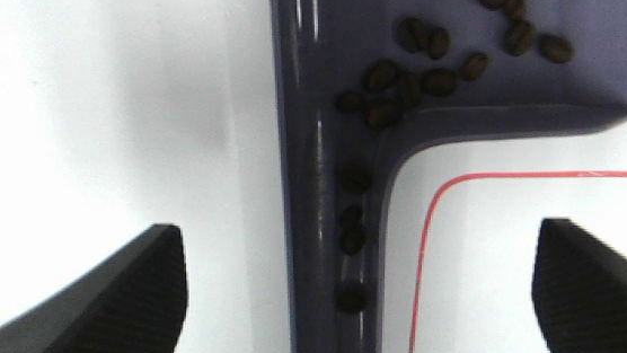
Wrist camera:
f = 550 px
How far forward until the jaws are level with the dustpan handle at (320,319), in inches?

About 2.0 inches

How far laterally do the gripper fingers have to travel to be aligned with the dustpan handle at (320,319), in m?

0.012 metres left

